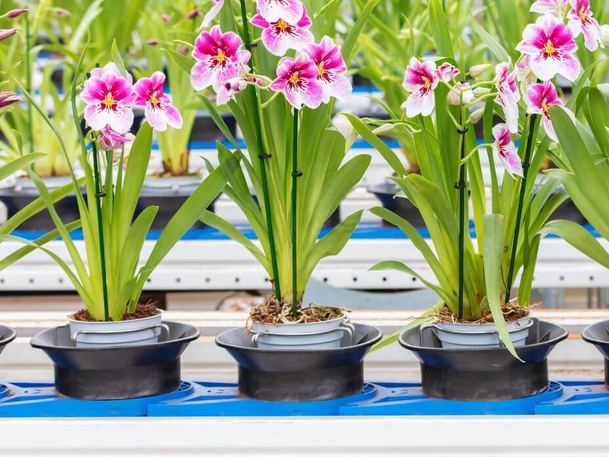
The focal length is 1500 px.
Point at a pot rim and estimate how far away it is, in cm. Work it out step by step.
Position in the image: (119, 347)
Opposite edges: (30, 345), (198, 337)
Span in pixels = sqrt((198 - 30)^2 + (345 - 337)^2) = 168 px
Physical span: about 20.5 cm
Depth = focal length * physical span / span in pixels = 1500 * 20.5 / 168 = 183.0 cm
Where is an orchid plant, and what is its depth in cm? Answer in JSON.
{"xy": [463, 165], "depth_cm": 180.7}
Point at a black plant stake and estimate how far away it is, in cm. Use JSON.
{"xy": [261, 155], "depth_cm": 183.7}
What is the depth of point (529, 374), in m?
1.790
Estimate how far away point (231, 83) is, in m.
1.736
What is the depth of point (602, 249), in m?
1.818
